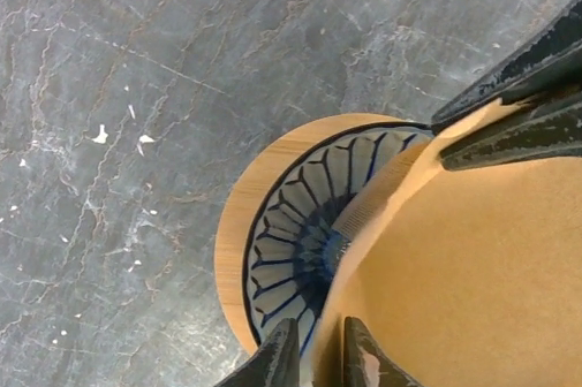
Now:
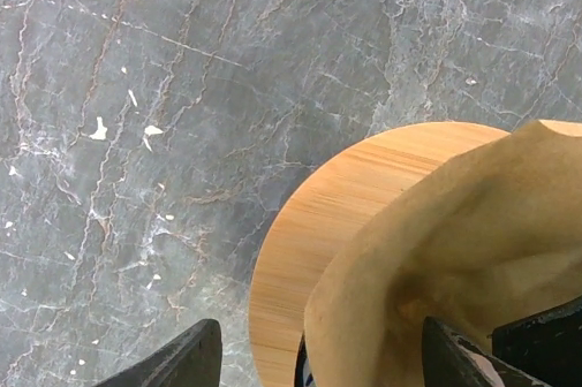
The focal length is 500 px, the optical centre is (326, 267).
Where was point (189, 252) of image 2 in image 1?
[167, 243]
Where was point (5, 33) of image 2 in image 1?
[30, 51]
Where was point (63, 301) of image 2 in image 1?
[54, 277]
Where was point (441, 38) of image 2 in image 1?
[387, 85]
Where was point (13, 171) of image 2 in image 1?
[23, 163]
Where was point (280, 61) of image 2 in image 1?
[256, 92]
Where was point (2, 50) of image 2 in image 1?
[26, 64]
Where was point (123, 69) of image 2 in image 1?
[126, 88]
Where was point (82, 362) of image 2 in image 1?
[64, 332]
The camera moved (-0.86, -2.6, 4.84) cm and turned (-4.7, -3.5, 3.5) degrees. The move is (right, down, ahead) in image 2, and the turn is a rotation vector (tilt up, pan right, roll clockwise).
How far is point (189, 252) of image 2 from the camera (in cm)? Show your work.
Same point in image 1: (167, 243)
Lens distortion: small
Corrected for the turn = (167, 243) rotated by (4.7, 3.5, -3.5) degrees = (197, 211)
Shift in y = 211 - 252 = -41 px
Pixels from centre = 211 - 267 = -56 px
Depth = (focal length × move down - pixels from centre × move ahead) / shift = (500 × (-2.6) - (-56) × 4.84) / (-41) = (-1300 - (-271.04)) / (-41) = -1028.96 / (-41) = 25.1 cm
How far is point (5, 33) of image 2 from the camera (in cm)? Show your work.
Same point in image 1: (30, 51)
Lens distortion: small
Corrected for the turn = (30, 51) rotated by (4.7, 3.5, -3.5) degrees = (46, 27)
Shift in x = 46 - 5 = 41 px
Pixels from centre = 46 - 326 = -280 px
Depth = (focal length × move right - pixels from centre × move ahead) / shift = (500 × (-0.86) - (-280) × 4.84) / 41 = (-430 - (-1355.2)) / 41 = 925.2 / 41 = 22.6 cm
